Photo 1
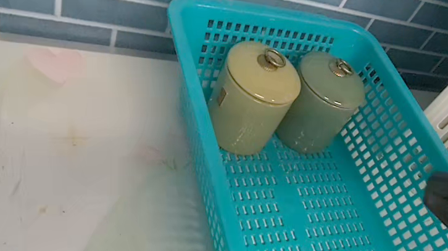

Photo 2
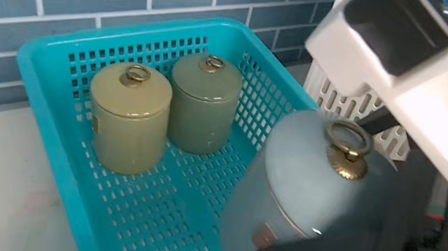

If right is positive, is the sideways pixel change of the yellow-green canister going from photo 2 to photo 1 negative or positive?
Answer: positive
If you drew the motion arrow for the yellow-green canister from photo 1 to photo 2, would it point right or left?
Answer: left
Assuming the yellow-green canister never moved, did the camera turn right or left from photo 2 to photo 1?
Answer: left
